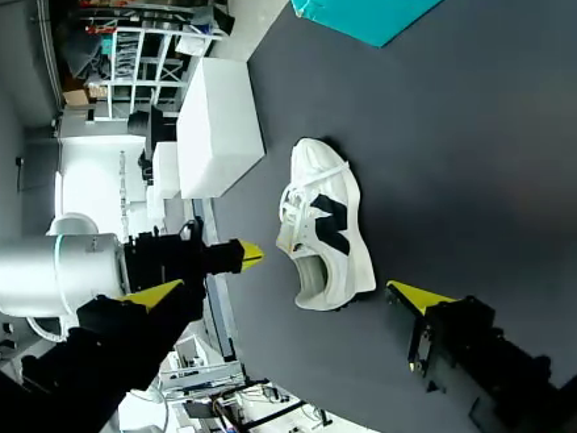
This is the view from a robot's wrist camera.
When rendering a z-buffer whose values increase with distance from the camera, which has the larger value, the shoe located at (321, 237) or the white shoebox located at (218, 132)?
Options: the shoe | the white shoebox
the white shoebox
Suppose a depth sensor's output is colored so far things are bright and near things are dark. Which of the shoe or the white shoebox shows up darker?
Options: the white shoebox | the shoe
the shoe
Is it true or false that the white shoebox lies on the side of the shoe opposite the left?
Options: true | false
false
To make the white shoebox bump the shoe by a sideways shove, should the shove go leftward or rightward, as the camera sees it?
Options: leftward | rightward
rightward
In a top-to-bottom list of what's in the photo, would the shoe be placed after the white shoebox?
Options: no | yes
yes
